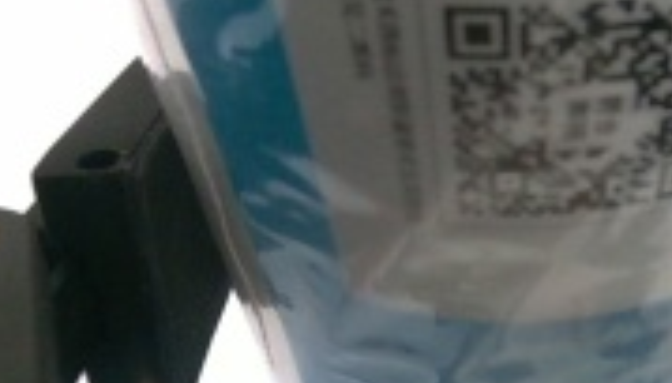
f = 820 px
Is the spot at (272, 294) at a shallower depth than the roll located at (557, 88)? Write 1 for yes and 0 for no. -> 0
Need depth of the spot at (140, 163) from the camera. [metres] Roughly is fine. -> 0.08 metres
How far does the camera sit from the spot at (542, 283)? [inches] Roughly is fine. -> 3 inches
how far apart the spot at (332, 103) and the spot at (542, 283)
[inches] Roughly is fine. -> 1 inch
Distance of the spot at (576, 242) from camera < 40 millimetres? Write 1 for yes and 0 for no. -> 0
